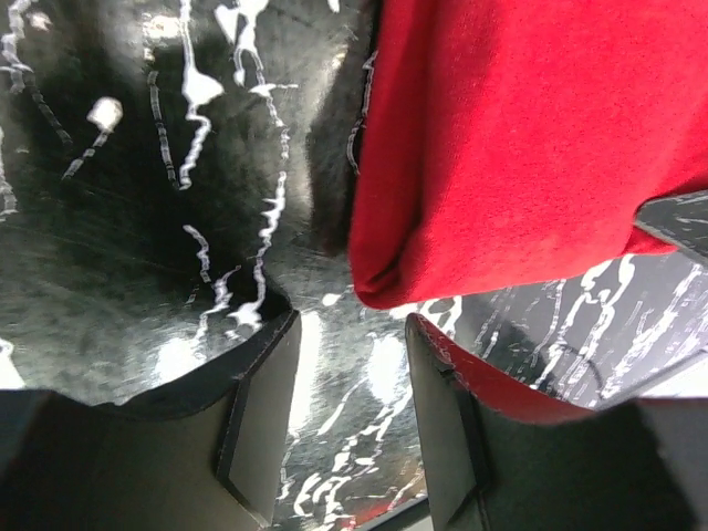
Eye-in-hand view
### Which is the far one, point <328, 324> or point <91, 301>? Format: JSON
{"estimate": "point <328, 324>"}

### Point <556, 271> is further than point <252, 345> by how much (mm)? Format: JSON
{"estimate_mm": 74}

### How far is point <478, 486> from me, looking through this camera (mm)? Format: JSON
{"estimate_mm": 70}

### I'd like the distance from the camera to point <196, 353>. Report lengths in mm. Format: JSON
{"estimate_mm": 138}

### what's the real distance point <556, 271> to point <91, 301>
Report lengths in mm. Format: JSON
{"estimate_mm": 170}

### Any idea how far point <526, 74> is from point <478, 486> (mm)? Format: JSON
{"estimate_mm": 106}

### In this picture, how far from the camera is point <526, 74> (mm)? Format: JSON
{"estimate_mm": 119}

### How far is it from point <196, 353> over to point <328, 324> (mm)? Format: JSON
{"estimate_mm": 48}

